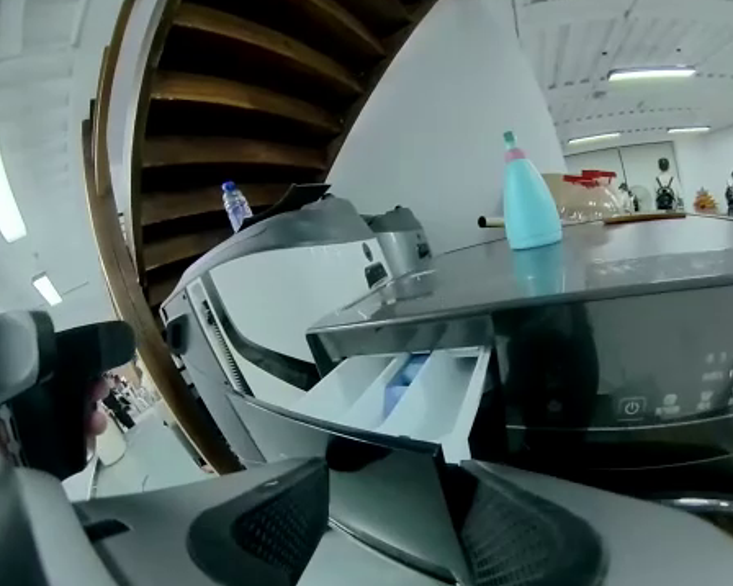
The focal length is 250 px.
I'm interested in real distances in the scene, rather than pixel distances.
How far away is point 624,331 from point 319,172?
1971mm

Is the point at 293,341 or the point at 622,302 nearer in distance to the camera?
the point at 622,302

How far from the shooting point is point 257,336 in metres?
0.53

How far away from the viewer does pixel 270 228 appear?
1.767 ft

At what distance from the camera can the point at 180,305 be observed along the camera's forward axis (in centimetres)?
61.6

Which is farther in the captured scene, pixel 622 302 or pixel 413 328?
pixel 413 328

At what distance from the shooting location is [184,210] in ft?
3.82

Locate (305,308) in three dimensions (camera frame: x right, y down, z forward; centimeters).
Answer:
(-12.9, 3.1, 51.7)

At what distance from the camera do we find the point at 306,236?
54.8 cm

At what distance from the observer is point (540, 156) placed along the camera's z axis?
1204 mm

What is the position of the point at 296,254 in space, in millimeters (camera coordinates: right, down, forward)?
(-145, -82, 520)

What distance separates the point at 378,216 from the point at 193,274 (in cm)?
88.3

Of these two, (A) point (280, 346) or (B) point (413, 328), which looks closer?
(B) point (413, 328)

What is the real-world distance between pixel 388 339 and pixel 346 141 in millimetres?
1836

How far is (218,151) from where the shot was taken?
3.699 feet

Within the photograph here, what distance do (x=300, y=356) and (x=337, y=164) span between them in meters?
1.62

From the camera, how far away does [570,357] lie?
115mm
